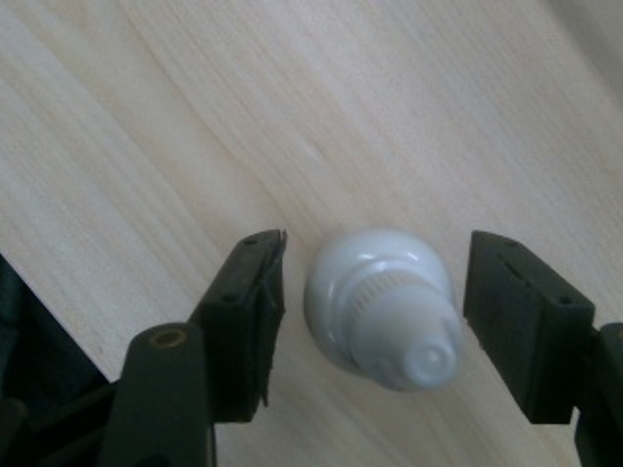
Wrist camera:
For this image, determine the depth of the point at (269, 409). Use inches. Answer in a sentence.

In camera coordinates, the point at (269, 409) has a depth of 5.3 inches.

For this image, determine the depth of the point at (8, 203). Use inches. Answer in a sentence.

In camera coordinates, the point at (8, 203) has a depth of 5.2 inches.

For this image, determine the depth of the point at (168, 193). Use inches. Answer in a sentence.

In camera coordinates, the point at (168, 193) has a depth of 5.2 inches.

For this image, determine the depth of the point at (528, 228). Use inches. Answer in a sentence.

In camera coordinates, the point at (528, 228) has a depth of 5.3 inches.

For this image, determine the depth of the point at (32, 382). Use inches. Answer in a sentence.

In camera coordinates, the point at (32, 382) has a depth of 8.3 inches.

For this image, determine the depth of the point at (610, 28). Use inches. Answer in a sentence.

In camera coordinates, the point at (610, 28) has a depth of 5.2 inches.

